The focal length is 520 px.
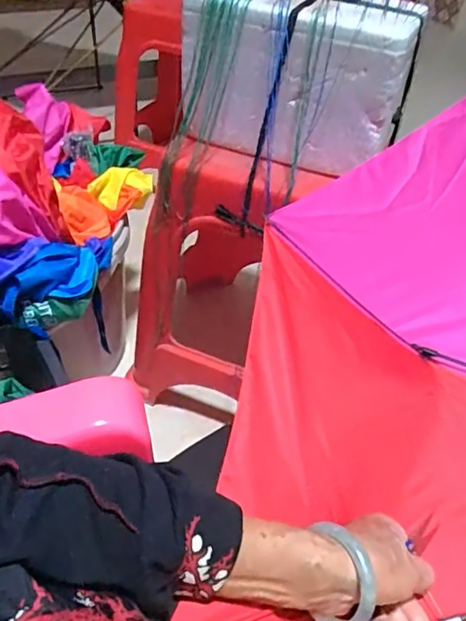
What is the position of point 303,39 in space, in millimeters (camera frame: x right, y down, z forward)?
(81, -311, 612)

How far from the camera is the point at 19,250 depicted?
671 mm

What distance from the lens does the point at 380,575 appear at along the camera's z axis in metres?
0.351

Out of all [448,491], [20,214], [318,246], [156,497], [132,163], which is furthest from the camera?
[132,163]

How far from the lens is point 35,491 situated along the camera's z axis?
299 millimetres

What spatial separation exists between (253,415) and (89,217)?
1.746 ft

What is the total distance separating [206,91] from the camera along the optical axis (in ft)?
2.244

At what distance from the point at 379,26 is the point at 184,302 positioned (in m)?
0.704

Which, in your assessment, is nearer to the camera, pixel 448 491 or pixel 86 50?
pixel 448 491

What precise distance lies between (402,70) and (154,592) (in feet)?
1.906

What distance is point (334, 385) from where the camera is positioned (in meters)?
0.481

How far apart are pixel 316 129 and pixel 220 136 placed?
0.134m

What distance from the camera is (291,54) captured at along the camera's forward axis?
62.9 centimetres

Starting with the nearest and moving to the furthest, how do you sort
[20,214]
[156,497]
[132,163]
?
1. [156,497]
2. [20,214]
3. [132,163]

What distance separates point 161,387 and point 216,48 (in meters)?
0.563

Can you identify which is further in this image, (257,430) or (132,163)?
(132,163)

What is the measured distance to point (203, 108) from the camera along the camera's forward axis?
69.4cm

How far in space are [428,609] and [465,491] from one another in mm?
105

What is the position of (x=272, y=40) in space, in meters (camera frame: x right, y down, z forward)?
(0.046, -0.315, 0.622)

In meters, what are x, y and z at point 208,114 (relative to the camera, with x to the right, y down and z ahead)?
(-0.033, -0.258, 0.695)

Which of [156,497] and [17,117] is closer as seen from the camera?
[156,497]

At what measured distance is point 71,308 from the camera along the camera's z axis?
2.322ft

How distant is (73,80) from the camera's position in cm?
187.3
